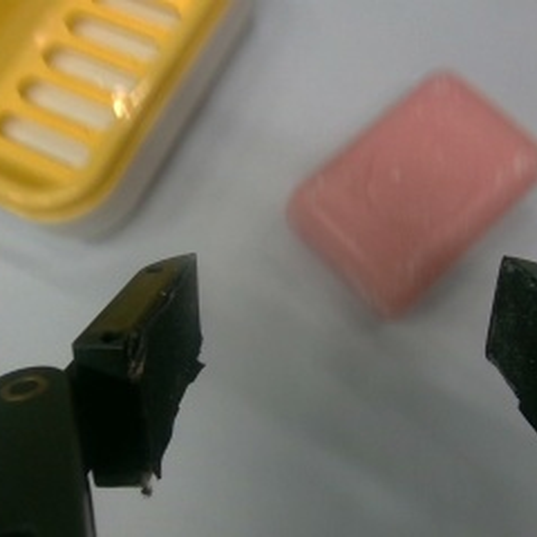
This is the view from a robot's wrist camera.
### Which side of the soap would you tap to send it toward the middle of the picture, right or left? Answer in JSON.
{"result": "right"}

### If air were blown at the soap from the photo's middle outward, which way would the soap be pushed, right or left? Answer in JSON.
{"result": "right"}

